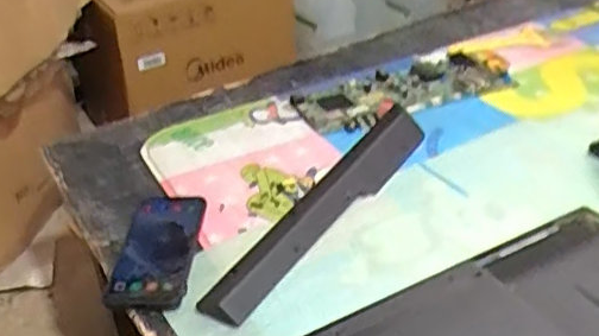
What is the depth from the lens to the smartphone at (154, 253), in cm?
72.2
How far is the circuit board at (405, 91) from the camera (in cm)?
95.5
